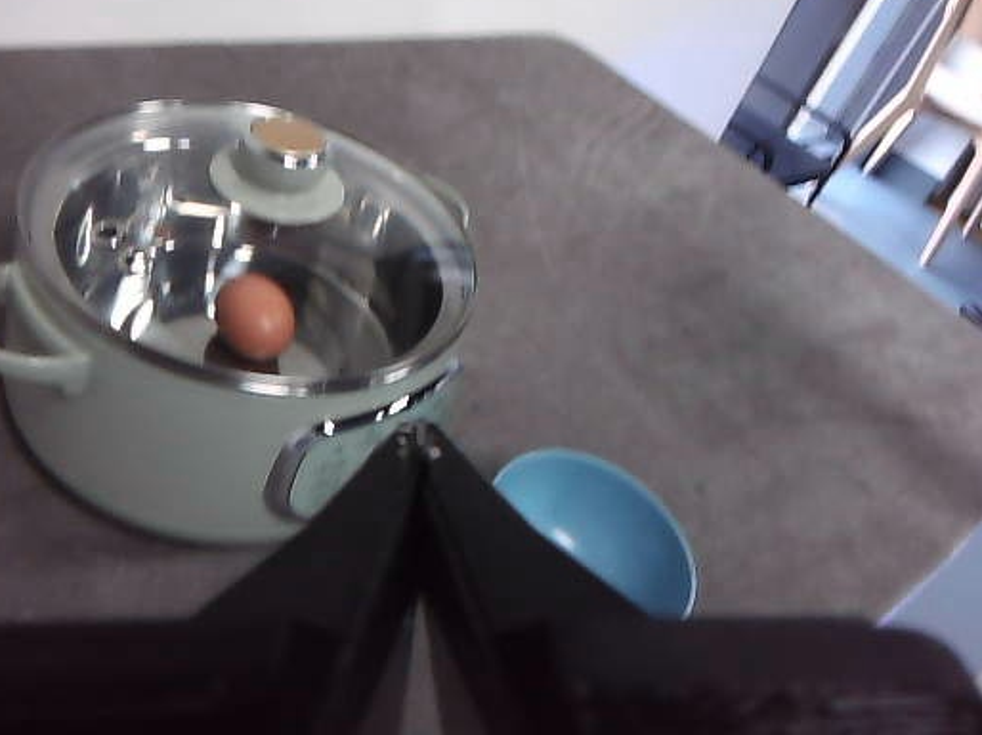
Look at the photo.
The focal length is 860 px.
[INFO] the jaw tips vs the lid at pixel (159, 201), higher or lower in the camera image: lower
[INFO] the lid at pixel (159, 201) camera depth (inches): 20.4
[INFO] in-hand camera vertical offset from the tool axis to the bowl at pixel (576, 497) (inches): down: 8.9
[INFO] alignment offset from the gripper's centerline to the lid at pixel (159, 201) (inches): left: 6.1 / down: 2.6
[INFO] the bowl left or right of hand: right
